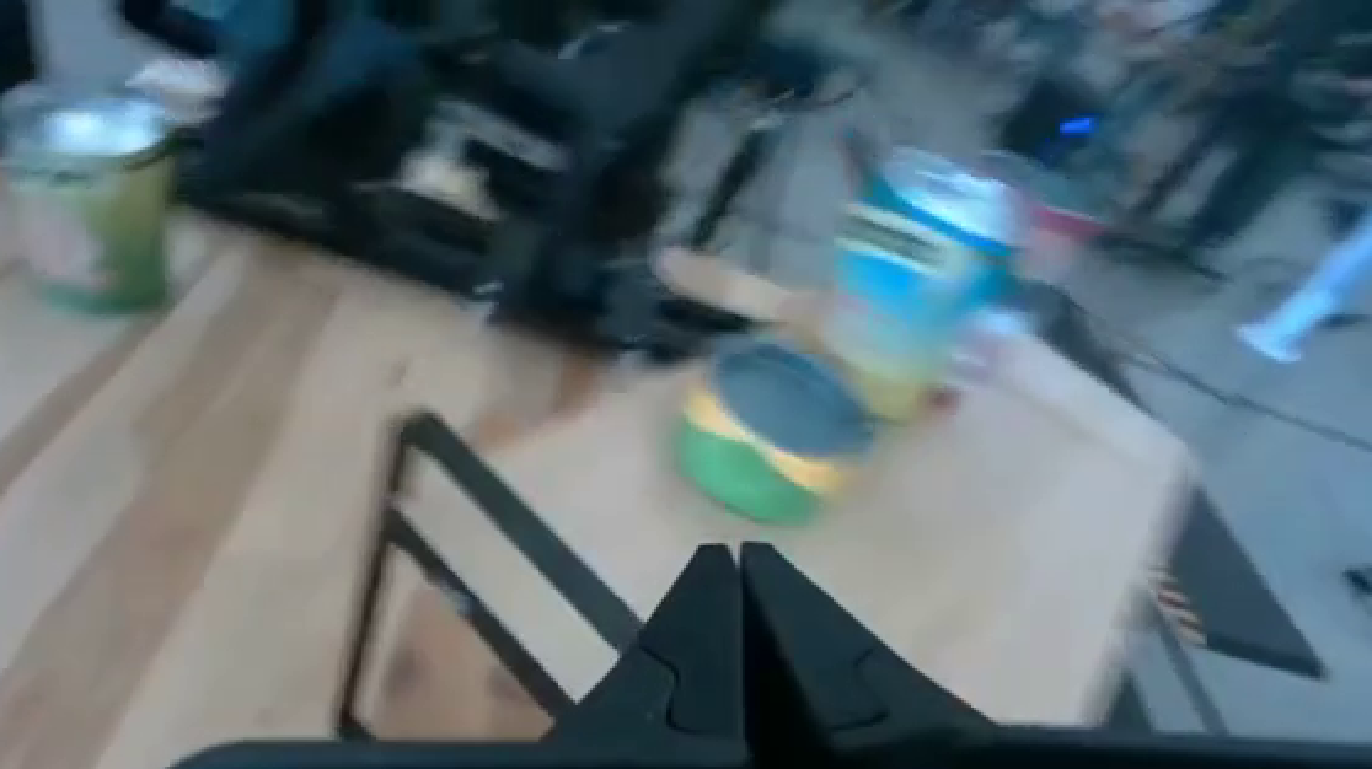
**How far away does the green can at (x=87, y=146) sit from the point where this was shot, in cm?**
37.3

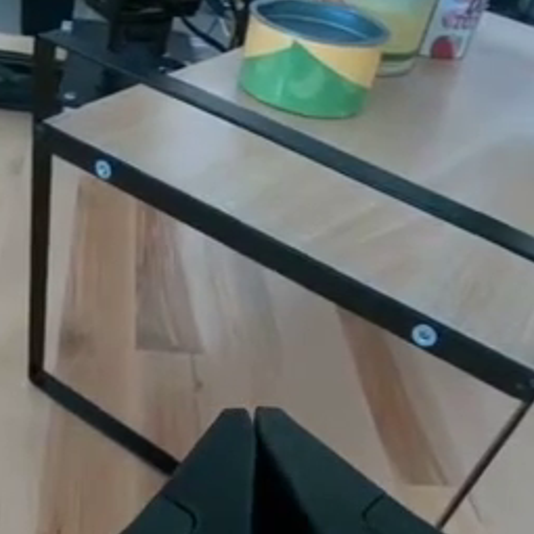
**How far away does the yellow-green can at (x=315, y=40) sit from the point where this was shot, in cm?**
28.9

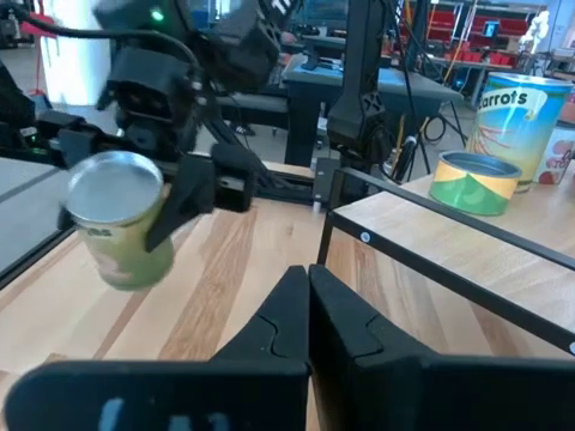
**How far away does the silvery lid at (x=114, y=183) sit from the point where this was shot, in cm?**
27.3

